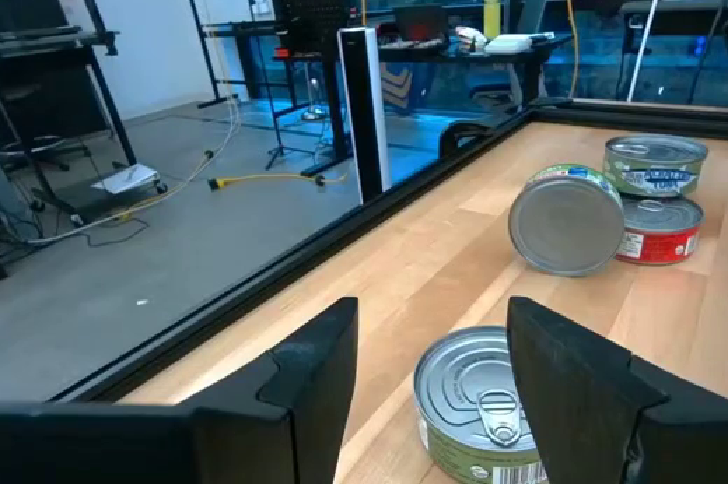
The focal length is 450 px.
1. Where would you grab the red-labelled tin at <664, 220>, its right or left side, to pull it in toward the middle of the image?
left
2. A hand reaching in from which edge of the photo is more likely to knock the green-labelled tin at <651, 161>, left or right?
right
